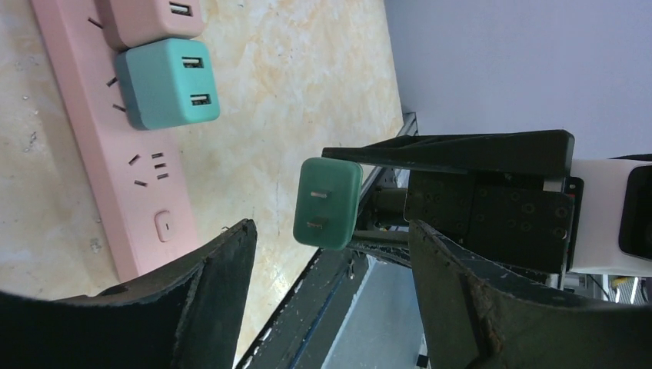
Turn the image a quarter turn counterclockwise. Which of the teal plug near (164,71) or the pink power strip would then be further right?
(1) the pink power strip
(2) the teal plug
(1) the pink power strip
Is the left half of the image free of the pink power strip?
(1) yes
(2) no
(2) no
Turning the picture 90 degrees clockwise into portrait, which half would hold the pink power strip, the bottom or top?
(1) bottom
(2) top
(2) top
